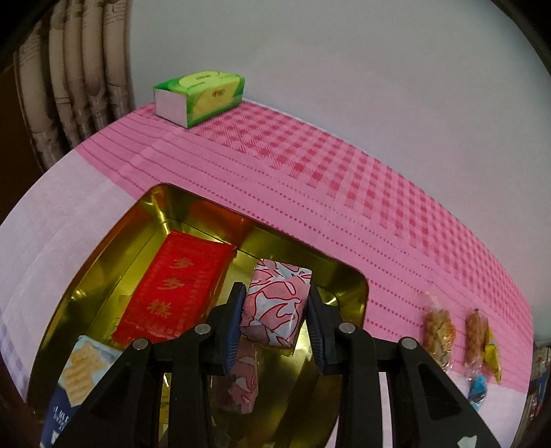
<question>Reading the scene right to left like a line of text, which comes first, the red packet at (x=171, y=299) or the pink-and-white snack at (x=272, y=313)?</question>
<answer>the pink-and-white snack</answer>
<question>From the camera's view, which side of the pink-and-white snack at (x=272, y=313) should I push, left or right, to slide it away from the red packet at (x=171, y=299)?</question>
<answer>left</answer>
